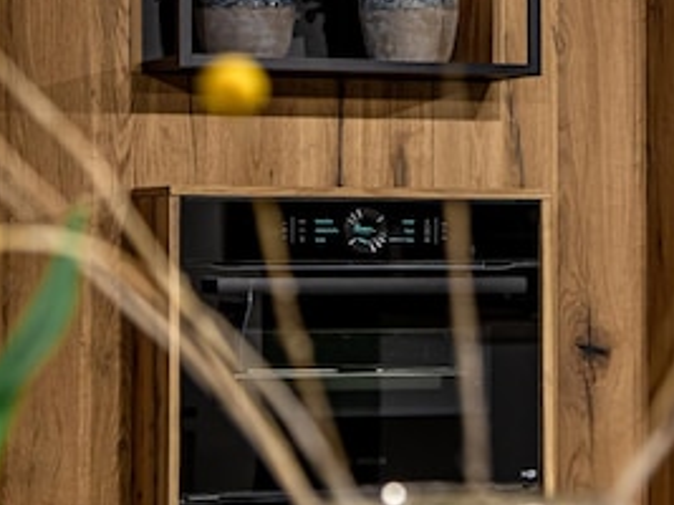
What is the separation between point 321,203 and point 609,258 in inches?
23.1

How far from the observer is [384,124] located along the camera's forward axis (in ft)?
12.3

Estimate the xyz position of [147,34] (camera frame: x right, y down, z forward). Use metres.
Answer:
(-0.29, -0.34, 3.65)

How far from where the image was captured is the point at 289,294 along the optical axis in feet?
11.5

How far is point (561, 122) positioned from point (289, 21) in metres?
0.56

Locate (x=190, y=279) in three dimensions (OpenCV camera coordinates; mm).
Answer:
(-216, 39, 3486)

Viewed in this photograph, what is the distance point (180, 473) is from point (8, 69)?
0.64m

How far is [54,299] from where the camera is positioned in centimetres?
105

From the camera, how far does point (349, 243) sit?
11.7 ft

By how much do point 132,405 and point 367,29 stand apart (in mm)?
682

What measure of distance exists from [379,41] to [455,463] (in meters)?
0.66

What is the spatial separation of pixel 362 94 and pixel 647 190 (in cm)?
52

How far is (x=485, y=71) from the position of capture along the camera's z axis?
357cm

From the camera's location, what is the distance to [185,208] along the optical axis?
348 centimetres

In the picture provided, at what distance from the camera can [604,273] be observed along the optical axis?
3.87 meters

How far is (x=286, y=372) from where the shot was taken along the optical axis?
137 inches

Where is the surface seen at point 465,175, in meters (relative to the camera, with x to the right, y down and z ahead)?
(0.21, -0.13, 3.80)

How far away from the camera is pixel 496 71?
141 inches
